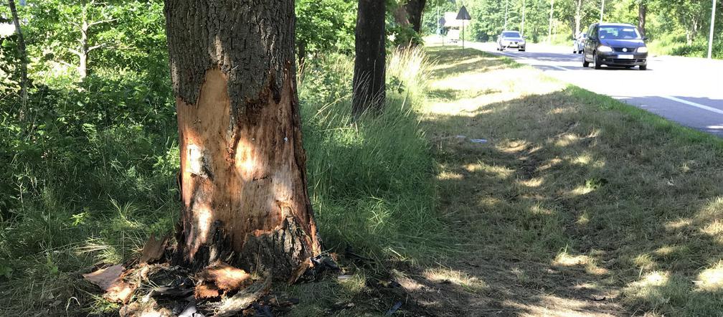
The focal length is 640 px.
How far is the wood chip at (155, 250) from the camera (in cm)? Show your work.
Endpoints: (139, 263), (168, 237)
Real span ~ 22.7 cm
Span in the image = sqrt((168 - 139)**2 + (263 - 237)**2) = 39 px
Distance from the camera = focal length * real span / span in the image = 640 * 22.7 / 39 = 372.5 cm
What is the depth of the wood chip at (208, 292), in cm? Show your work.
Endpoints: (193, 292), (219, 292)
Real span ~ 13.6 cm
Span in the image = 219 - 193 = 26 px
Distance from the camera = focal length * real span / span in the image = 640 * 13.6 / 26 = 334.8 cm
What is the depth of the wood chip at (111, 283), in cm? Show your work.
Endpoints: (84, 279), (124, 266)
Real span ~ 22.4 cm
Span in the image = sqrt((124 - 84)**2 + (279 - 266)**2) = 42 px
Distance from the camera = focal length * real span / span in the image = 640 * 22.4 / 42 = 341.3 cm
